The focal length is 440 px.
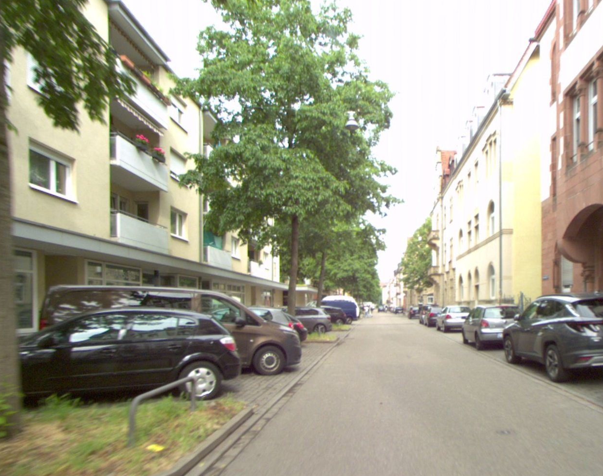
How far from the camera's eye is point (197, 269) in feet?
69.3

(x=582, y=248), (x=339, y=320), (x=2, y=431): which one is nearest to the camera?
(x=2, y=431)

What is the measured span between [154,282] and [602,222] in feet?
58.3

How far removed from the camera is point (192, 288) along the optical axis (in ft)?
79.2

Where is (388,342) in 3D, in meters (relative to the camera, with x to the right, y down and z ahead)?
(3.91, 4.59, 18.72)

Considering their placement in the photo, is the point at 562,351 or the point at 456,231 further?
the point at 456,231

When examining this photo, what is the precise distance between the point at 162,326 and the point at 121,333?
4.02ft

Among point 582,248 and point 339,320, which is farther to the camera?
point 339,320

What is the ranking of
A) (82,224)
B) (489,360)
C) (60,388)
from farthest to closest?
(82,224), (489,360), (60,388)

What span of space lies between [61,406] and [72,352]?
2.40ft

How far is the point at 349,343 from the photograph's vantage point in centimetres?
1843

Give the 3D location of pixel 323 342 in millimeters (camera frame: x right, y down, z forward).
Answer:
(970, 4305, 17886)

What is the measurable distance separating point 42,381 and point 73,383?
0.34m

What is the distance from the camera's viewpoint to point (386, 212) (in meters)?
28.8

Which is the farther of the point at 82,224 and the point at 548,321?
the point at 82,224

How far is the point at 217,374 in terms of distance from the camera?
7.24m

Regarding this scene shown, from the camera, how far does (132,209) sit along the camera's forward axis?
21.4 meters

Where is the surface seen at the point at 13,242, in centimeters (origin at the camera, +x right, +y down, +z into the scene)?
(-654, 25, 1181)

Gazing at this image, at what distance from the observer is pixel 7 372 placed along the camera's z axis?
4715 mm

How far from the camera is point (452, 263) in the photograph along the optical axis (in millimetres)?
36957

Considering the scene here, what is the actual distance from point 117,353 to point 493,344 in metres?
10.3

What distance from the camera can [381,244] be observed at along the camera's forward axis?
29.8 meters

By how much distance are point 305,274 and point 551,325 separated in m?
56.2
